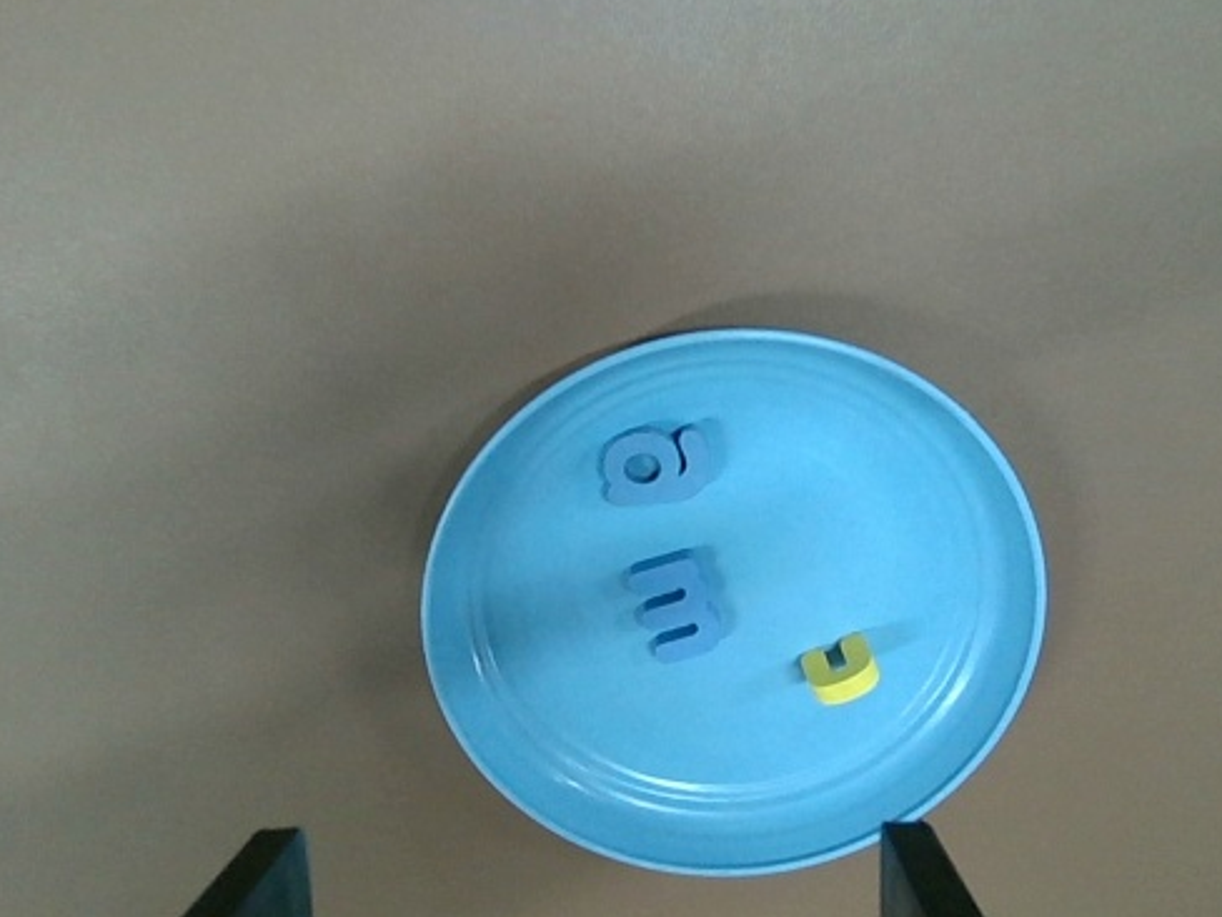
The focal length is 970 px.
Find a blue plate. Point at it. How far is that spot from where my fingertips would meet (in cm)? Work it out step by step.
Where the fingertips would meet: pixel (597, 838), depth ≈ 16.4 cm
Blue plate: pixel (714, 504), depth ≈ 31.5 cm
Forward = object depth − fingertip depth = 31.5 − 16.4 = 15.1 cm
Right of the fingertips ≈ 2.8 cm
Down from the fingertips ≈ -5.3 cm
Straight-line distance = √(forward² + right² + down²) = √(15.1² + 2.8² + (-5.3)²) = 16.2 cm
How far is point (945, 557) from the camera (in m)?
0.320
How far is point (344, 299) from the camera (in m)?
0.293
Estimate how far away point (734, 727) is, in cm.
34.7
